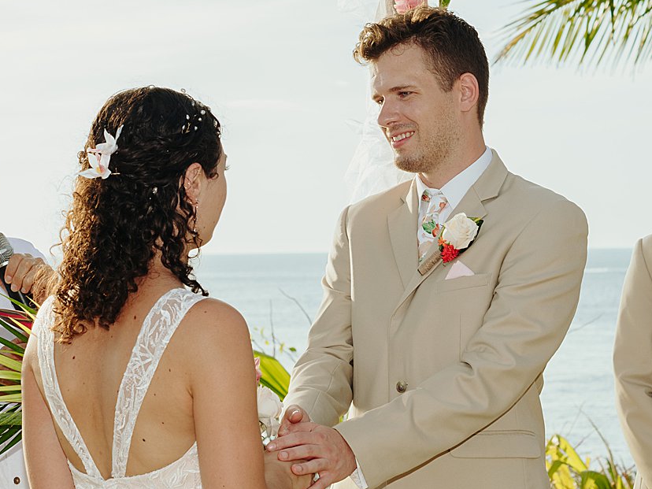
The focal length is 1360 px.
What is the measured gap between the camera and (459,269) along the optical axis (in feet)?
12.0

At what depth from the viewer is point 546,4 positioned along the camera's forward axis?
11.4 meters

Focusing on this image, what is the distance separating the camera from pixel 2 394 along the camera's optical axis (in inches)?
139

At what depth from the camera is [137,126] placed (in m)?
2.83

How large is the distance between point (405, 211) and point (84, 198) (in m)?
1.25

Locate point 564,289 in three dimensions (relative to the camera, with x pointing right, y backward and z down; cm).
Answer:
(64, -361, 12)

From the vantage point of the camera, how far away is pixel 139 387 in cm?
277

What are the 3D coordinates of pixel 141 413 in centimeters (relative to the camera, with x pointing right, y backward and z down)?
(-38, -281, 34)

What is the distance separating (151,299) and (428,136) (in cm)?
112

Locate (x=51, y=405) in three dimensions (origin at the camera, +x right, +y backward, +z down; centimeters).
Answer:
(-58, -292, 34)

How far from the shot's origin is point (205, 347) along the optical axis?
273cm

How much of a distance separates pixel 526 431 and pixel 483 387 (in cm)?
26

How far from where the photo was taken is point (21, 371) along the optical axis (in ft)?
11.0

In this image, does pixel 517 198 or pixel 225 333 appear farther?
pixel 517 198

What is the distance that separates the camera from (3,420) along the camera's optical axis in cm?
351

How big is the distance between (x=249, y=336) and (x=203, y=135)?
0.44 meters

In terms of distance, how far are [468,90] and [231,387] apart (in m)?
1.30

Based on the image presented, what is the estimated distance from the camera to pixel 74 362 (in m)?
2.88

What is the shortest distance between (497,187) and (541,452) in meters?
0.72

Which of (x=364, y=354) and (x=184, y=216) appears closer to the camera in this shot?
(x=184, y=216)

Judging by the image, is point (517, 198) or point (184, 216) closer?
point (184, 216)
